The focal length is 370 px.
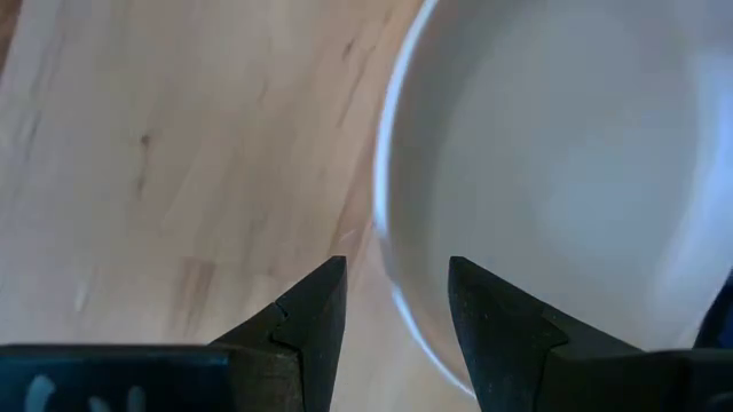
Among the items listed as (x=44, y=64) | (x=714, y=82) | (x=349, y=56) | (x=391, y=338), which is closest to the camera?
(x=44, y=64)

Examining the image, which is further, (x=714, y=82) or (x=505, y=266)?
(x=714, y=82)

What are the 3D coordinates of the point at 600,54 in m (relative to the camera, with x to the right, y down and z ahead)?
(0.091, -0.061, 0.145)

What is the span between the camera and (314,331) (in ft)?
0.212

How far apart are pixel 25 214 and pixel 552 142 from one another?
6.55 inches

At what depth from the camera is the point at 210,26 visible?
0.313 ft

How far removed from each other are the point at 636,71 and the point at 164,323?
0.199 m

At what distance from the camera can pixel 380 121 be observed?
117 millimetres

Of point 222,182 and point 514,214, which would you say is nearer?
point 222,182

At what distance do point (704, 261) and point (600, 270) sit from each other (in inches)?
2.34

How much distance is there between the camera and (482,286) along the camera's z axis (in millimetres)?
84

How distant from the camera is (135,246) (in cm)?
9.8

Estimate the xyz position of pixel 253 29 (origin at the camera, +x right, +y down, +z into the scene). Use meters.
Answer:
(-0.031, -0.049, 0.099)

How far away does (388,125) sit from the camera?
0.353 ft

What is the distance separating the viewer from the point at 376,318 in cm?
13.0

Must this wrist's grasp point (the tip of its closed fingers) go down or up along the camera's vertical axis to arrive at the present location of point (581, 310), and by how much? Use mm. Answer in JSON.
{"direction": "down", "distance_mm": 27}

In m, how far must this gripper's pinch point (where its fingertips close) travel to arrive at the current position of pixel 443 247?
0.030

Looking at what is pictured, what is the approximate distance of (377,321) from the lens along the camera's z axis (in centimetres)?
13.1

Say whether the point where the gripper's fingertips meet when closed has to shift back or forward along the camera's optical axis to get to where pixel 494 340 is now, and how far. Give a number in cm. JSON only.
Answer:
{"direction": "back", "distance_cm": 3.3}

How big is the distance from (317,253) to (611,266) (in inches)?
5.49

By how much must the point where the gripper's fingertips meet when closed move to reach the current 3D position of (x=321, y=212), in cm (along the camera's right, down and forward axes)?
(-2.5, -1.8, 0.6)

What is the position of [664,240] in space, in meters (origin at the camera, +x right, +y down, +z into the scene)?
(0.146, 0.016, 0.181)

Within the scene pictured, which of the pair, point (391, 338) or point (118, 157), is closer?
point (118, 157)

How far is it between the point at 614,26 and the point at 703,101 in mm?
68

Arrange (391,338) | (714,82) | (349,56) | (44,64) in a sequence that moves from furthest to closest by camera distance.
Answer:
1. (714,82)
2. (391,338)
3. (349,56)
4. (44,64)

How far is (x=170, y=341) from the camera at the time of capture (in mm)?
106

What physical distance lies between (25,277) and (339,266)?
7.7 centimetres
